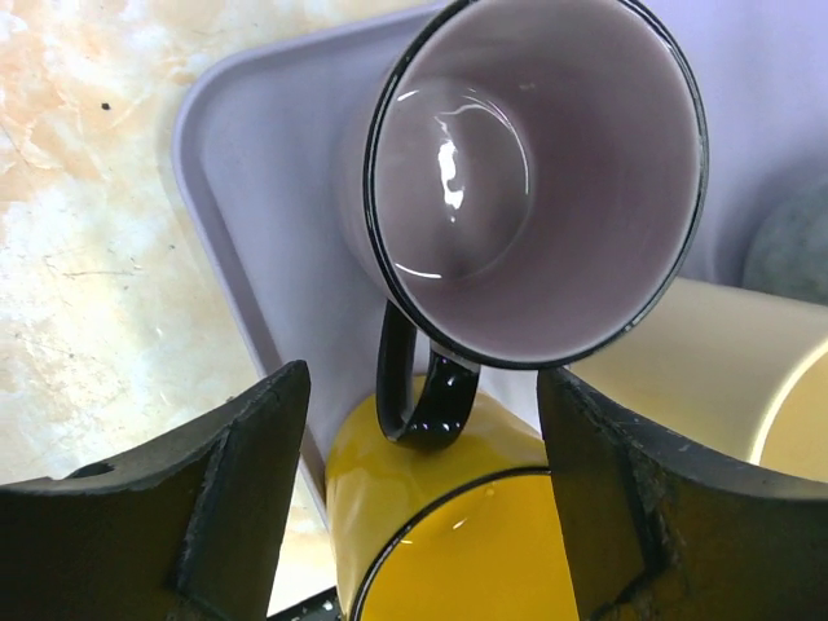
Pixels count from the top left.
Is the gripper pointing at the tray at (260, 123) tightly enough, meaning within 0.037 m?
No.

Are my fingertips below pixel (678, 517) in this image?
No.

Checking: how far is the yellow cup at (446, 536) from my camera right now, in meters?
0.222 m.

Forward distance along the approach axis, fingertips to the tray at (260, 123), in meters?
0.080 m.

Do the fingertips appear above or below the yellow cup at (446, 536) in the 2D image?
Above.

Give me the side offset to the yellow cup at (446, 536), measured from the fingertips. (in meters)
Right by 0.011 m.

